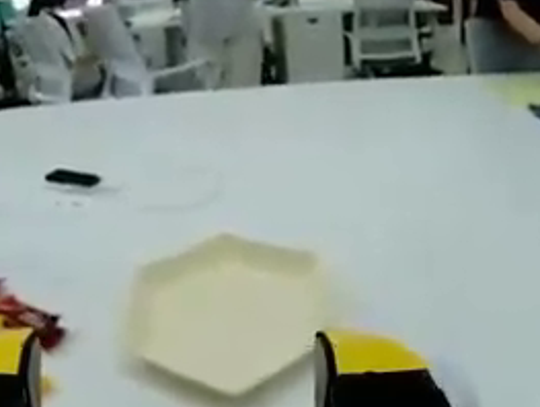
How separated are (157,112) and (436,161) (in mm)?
661

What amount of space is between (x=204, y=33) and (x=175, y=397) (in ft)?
7.347

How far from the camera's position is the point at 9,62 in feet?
11.518

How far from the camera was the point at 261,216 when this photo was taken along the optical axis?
609 mm

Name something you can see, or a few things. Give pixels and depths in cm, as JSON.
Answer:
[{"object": "tray", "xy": [233, 313], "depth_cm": 44.4}]

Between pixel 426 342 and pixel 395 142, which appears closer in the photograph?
pixel 426 342

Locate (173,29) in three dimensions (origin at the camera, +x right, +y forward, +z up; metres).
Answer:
(-0.609, 2.624, 1.129)

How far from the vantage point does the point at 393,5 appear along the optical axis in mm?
2706

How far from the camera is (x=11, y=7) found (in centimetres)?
328.9

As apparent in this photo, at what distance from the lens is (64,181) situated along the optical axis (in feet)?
2.261

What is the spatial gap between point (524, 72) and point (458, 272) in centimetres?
103.7

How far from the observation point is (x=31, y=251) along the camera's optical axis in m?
0.534

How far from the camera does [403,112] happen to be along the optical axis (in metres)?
0.926

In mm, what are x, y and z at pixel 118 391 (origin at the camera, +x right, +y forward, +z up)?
(-128, 356, -177)

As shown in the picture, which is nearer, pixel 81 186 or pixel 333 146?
pixel 81 186

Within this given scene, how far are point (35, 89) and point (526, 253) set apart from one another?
2.454 meters

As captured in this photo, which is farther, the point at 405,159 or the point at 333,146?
the point at 333,146

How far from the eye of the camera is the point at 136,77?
1.870 meters
